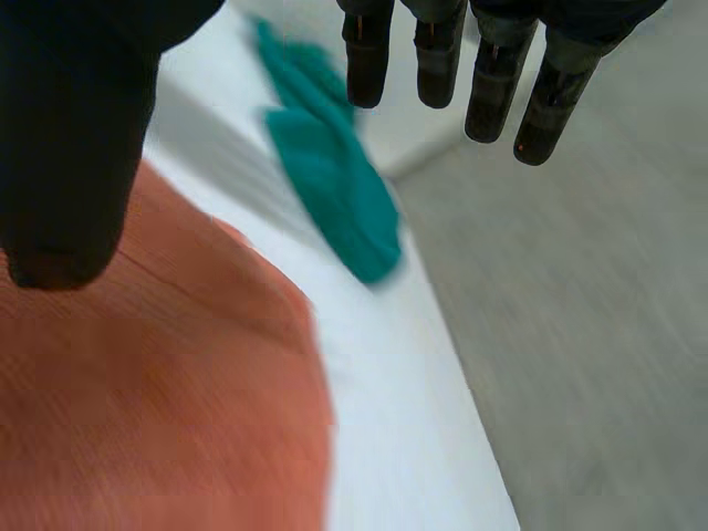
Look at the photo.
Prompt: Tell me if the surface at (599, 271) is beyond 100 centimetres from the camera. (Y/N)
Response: N

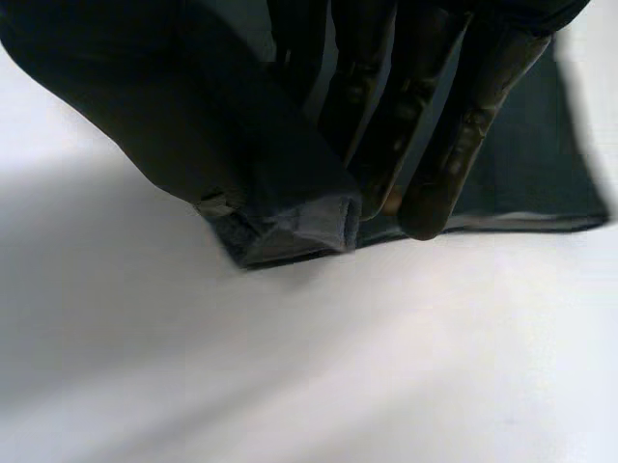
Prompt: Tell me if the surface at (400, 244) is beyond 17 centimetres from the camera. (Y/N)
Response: Y

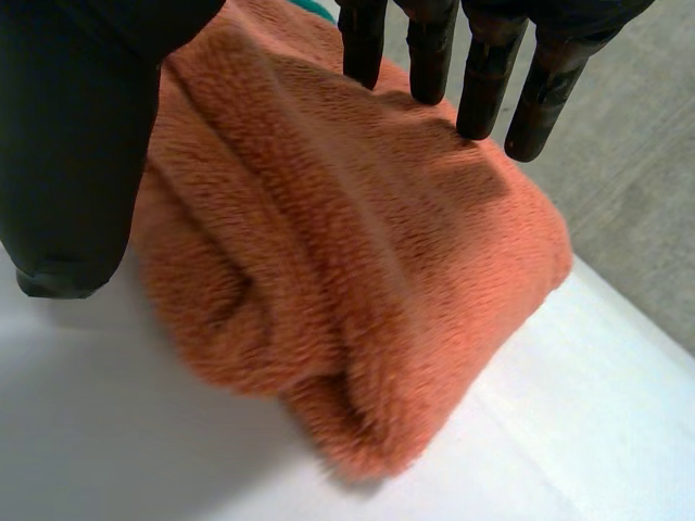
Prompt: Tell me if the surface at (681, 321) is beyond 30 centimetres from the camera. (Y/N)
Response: Y

